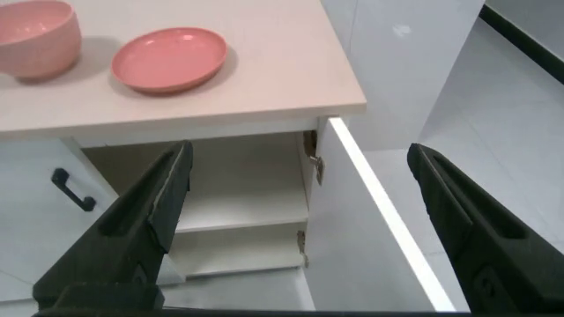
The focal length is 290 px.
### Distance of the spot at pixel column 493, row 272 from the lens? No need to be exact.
7 cm

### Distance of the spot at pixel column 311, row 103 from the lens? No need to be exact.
39 cm

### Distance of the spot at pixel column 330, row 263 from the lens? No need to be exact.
56 cm

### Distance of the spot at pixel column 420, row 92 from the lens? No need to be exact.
118 cm

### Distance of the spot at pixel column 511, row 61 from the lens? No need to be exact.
178 cm

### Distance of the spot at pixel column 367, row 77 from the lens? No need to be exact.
109 cm

